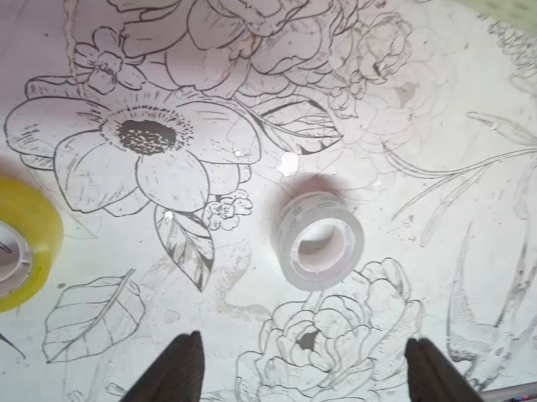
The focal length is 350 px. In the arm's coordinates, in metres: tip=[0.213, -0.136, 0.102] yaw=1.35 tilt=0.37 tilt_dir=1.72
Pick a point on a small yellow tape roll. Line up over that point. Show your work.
Small yellow tape roll: at (2, 200)
Spot straight below the gripper: (242, 204)
Error right in the image ≈ -0.091 m
Error up in the image ≈ 0.023 m
Image right, in the arm's axes = (cos(yaw), sin(yaw)) = (cos(1.35), sin(1.35)) = (0.219, 0.976)
Image up, in the arm's axes = (-sin(yaw), cos(yaw)) = (-0.976, 0.219)
Move = error right * image right + error up * image up = -0.091 * (0.219, 0.976) + 0.023 * (-0.976, 0.219) = (-0.042, -0.084) m
Goal = tip + move = (0.213, -0.136) + (-0.042, -0.084) = (0.171, -0.220) m
Length of the move = sqrt((-0.042)^2 + (-0.084)^2) = 0.094 m
Lined up before the move (within 0.02 m)? 0.094 >= 0.02, so no
